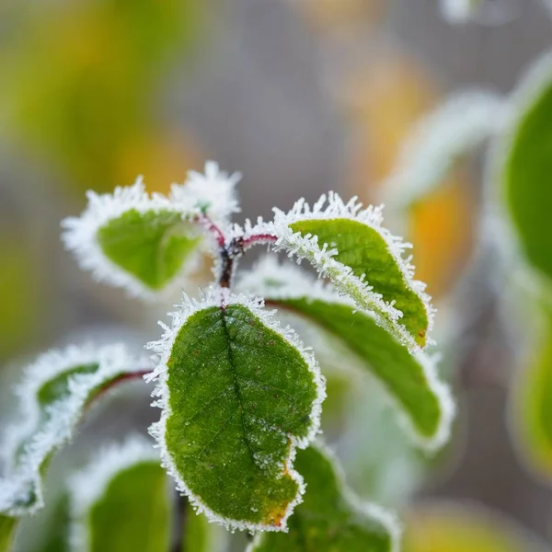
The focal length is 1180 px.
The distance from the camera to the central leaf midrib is 177 mm.
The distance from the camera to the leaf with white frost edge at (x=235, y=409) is 175 mm.
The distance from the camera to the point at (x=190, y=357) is 176 mm.
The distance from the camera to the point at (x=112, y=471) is 229 mm.
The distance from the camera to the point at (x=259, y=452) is 174 mm.
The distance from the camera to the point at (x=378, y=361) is 211 mm.
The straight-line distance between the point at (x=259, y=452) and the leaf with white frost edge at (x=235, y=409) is 7 mm.
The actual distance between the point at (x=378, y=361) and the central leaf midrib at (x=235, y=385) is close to 42 mm.
